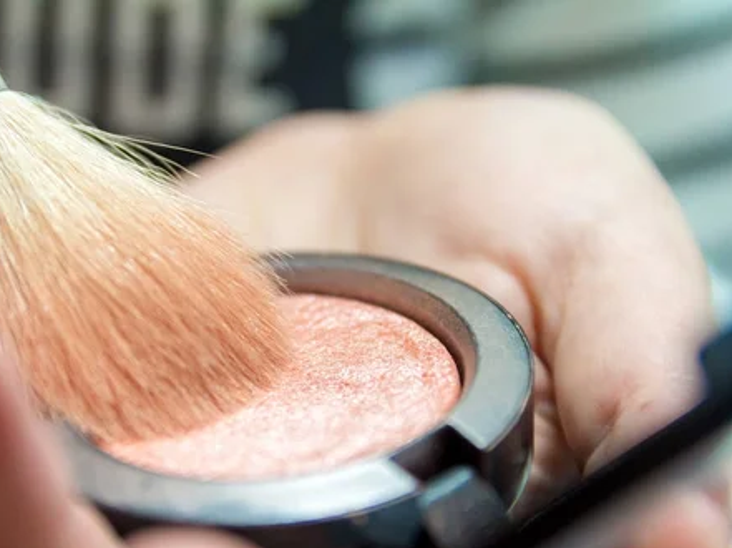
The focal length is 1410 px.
Q: What's the biggest dimension of the pink blush powder seen at [321, 399]?
A: Roughly 4.5 cm
Q: how far away is the black compact case seen at [372, 494] from the white brush bristles seen at [103, 274]
A: Roughly 4.8 cm
